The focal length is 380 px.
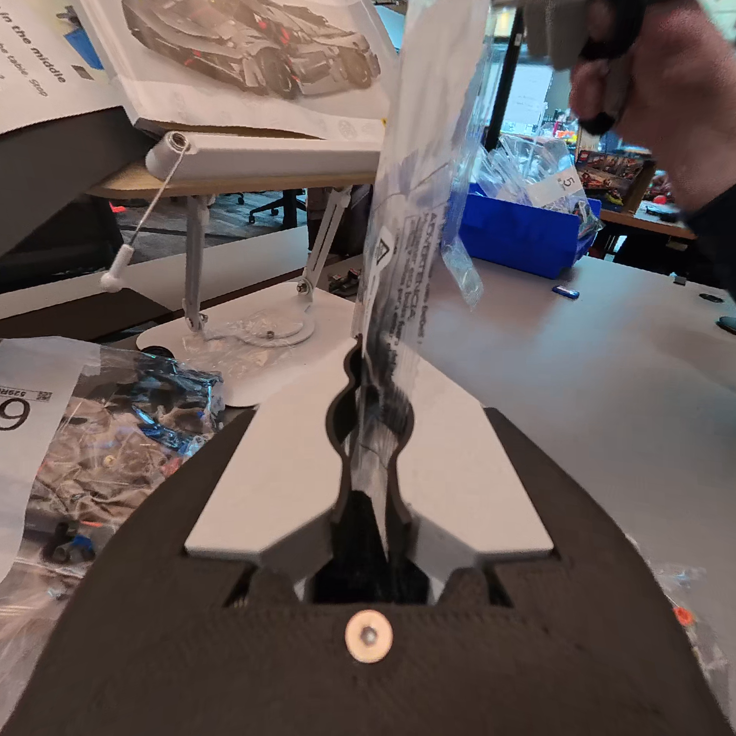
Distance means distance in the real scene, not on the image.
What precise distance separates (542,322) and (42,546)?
0.511 m

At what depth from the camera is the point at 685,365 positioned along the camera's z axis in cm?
42.4

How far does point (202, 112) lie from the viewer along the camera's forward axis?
230 millimetres

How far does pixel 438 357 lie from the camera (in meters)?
0.393

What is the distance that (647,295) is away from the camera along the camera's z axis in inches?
24.07

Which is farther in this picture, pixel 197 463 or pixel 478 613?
pixel 197 463

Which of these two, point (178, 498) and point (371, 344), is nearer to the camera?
point (178, 498)

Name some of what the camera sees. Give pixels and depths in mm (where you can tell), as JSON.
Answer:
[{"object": "clear plastic bag", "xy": [419, 170]}, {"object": "white stand", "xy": [258, 339], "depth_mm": 372}, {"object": "blue bin", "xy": [520, 237], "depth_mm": 622}, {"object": "instruction booklet", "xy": [239, 34], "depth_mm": 266}]

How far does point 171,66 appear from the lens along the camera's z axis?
0.739ft

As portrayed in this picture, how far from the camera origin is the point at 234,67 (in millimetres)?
254

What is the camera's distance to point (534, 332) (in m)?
0.459

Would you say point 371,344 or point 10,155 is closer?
point 371,344

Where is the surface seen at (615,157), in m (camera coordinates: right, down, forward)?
(0.990, -0.838, 1.511)

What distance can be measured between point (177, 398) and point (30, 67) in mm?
193

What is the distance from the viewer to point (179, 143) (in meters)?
0.224

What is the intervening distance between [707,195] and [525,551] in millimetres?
368

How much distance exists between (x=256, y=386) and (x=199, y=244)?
4.72 inches

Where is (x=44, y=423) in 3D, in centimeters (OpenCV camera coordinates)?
(-17.1, 3.0, 20.1)
